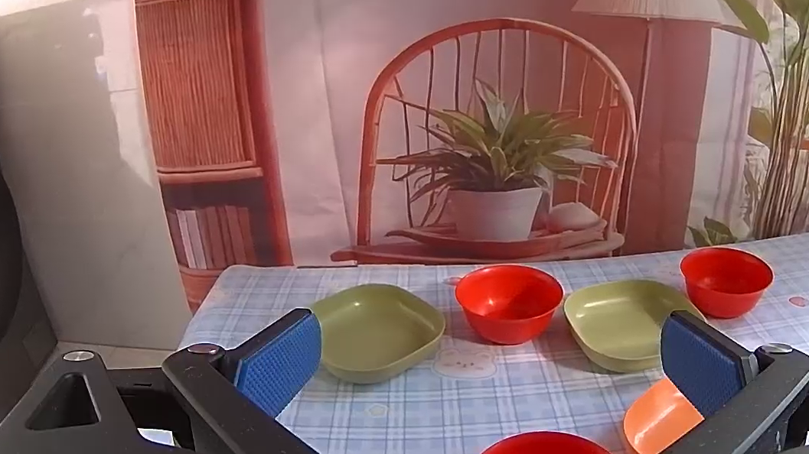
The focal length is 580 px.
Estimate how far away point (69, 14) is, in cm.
102.2
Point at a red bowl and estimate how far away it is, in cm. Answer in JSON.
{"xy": [509, 303], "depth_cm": 67.4}
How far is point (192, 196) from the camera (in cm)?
81.5
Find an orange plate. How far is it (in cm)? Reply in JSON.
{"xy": [658, 417], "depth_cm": 48.8}
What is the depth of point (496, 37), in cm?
79.2
